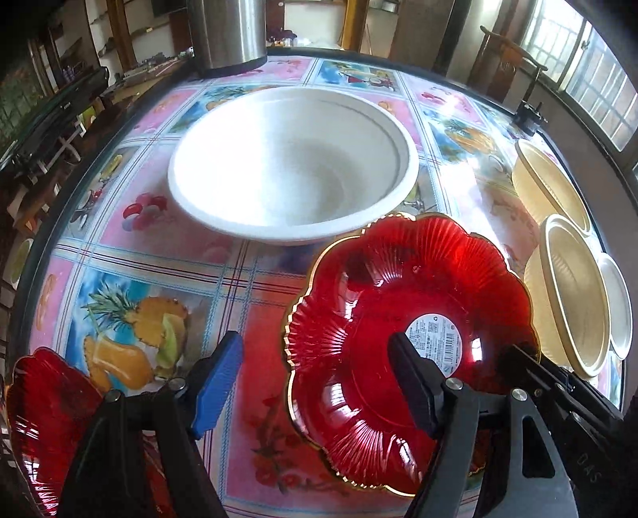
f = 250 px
What distance separates the spot at <127, 321> from the camera? Give it in inches. Round it. Return JSON.
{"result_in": 5}
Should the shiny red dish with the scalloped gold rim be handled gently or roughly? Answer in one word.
Gently
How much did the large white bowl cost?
Can't tell from the photo
What distance is the spot at <312, 73> from the camera at? Give it in inches. Round it. Return JSON.
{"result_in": 11}
What is the distance between the camera and the glossy fruit-print tablecloth seen at <160, 247>? Give it in inches. Round it. Return JSON.
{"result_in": 6}
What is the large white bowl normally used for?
Holding or mixing food
Distance from the spot at <279, 147> to the glossy fruit-print tablecloth seen at <160, 247>? Give it in inches. Round it. Return JSON.
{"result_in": 5}
